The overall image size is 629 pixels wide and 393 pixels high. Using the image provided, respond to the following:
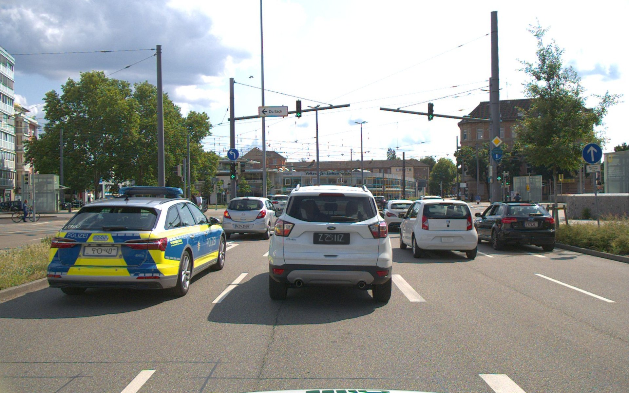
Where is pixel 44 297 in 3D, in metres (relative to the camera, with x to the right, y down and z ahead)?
(-4.06, 1.46, 7.80)

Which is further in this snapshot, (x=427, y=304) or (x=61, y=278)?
(x=427, y=304)

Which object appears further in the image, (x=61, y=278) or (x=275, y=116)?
(x=275, y=116)

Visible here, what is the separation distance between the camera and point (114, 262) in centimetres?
696

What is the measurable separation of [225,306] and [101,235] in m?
1.89

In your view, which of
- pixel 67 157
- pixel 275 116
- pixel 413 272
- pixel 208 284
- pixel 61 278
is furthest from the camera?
pixel 67 157

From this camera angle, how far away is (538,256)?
45.4 feet

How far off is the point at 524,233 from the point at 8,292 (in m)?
12.7

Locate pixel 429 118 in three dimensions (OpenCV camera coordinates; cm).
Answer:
(572, -371, 2750)

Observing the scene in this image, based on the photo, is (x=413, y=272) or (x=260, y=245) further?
(x=260, y=245)

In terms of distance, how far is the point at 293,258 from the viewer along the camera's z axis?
7.01 meters

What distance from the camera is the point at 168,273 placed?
727 centimetres

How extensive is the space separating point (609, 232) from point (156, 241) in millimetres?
12931

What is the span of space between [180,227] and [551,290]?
6179 mm

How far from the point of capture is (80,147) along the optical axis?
7685 centimetres

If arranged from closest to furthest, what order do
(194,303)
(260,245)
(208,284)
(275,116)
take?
1. (194,303)
2. (208,284)
3. (260,245)
4. (275,116)

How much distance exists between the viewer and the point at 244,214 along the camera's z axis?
18.4 m

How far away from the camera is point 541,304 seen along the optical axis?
7.71m

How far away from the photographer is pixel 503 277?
34.3 ft

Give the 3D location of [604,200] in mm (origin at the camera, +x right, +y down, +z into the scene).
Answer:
(16305, 408, 30237)

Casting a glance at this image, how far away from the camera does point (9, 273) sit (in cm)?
867

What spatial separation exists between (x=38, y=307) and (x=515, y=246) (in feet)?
45.9

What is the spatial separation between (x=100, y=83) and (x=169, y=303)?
79.8m
